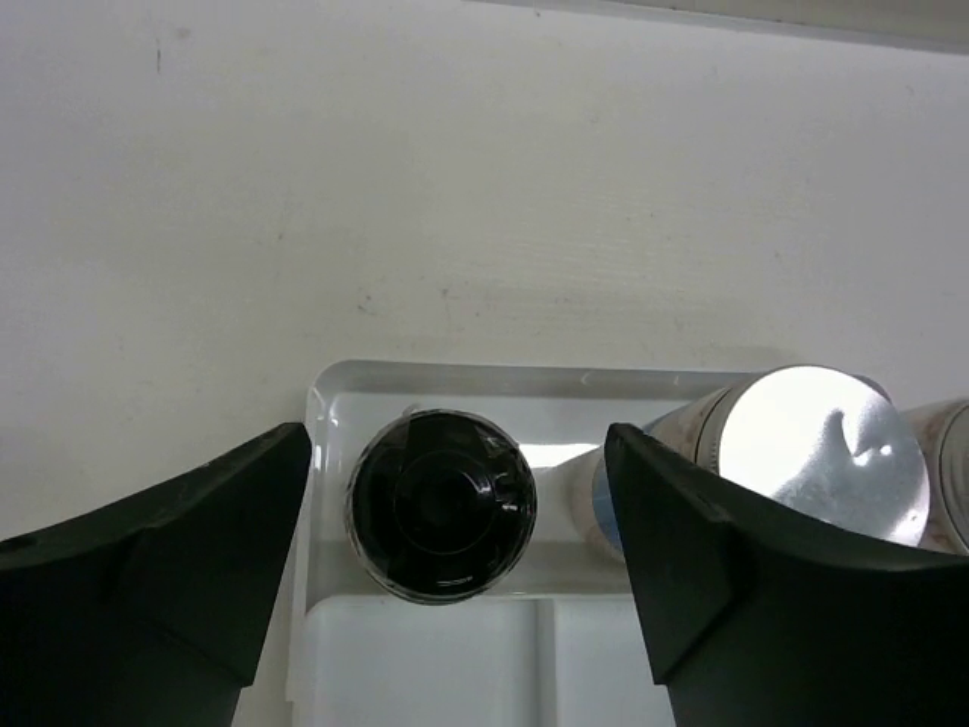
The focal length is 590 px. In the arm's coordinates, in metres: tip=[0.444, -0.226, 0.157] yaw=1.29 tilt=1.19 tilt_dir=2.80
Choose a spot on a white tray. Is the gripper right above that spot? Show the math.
White tray: pixel (439, 674)
Where the gripper would land: (450, 445)
Offset right in the image ≈ 0.007 m
Offset up in the image ≈ -0.078 m
Image right, in the arm's axes = (cos(yaw), sin(yaw)) = (cos(1.29), sin(1.29)) = (0.277, 0.961)
Image up, in the arm's axes = (-sin(yaw), cos(yaw)) = (-0.961, 0.277)
Move = offset right · image right + offset up · image up = 0.007 · (0.277, 0.961) + (-0.078) · (-0.961, 0.277) = (0.077, -0.015) m
New position = tip + move = (0.444, -0.226) + (0.077, -0.015) = (0.521, -0.241) m
Distance to move = √(0.077² + (-0.015)²) = 0.078 m
Lined up (within 0.02 m)? 0.078 ≥ 0.02, so no
